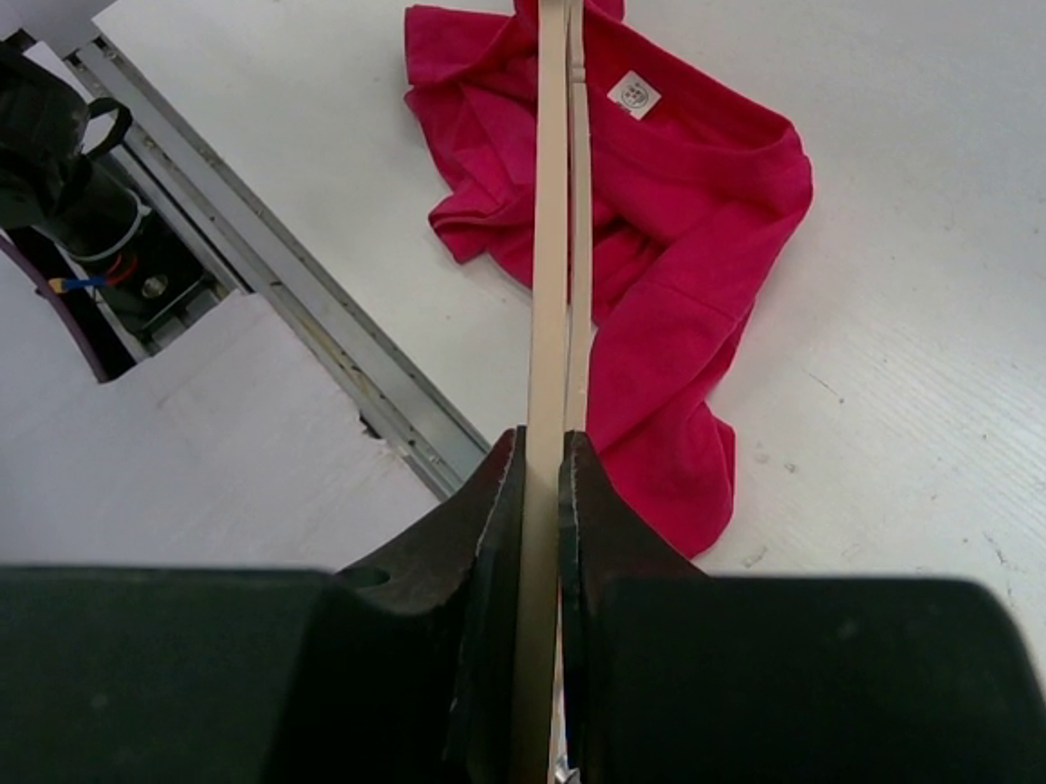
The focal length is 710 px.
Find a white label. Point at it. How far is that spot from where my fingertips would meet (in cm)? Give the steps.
Where the fingertips would meet: at (548, 440), depth ≈ 14.9 cm
White label: at (633, 93), depth ≈ 41.8 cm
Ahead = object depth - fingertip depth = 41.8 - 14.9 = 26.9 cm
Right of the fingertips ≈ 3.9 cm
Down from the fingertips ≈ -17.5 cm
Total distance = √(ahead² + right² + down²) = √(26.9² + 3.9² + (-17.5)²) = 32.3 cm
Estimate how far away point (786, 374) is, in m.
0.403
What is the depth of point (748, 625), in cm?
3.3
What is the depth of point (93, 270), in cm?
52.0
